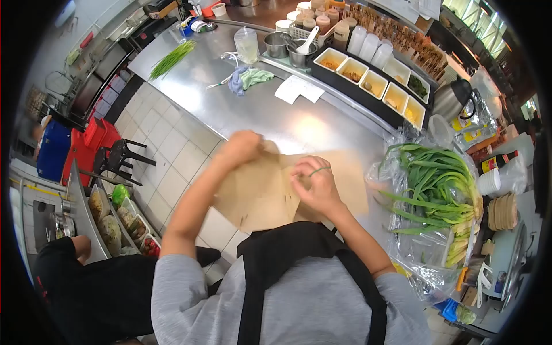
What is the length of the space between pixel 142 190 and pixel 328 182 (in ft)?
6.567

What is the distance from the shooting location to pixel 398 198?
466 millimetres

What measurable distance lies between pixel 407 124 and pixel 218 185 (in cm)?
57.2

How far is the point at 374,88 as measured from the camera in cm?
55.0

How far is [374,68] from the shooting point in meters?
0.513

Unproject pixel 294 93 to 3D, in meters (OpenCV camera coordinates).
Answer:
(0.057, -0.285, 0.586)

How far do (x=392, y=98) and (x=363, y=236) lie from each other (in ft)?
1.789

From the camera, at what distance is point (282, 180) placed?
424 mm

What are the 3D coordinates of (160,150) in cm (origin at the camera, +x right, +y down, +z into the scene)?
(-131.3, -24.8, 162.1)

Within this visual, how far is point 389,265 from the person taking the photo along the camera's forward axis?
296mm

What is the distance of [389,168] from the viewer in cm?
45.4

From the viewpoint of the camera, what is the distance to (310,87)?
0.594m

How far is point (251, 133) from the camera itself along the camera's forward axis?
381 millimetres

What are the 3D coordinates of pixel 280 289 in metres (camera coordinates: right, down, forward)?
(0.002, 0.174, 0.221)

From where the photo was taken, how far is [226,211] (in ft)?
1.433
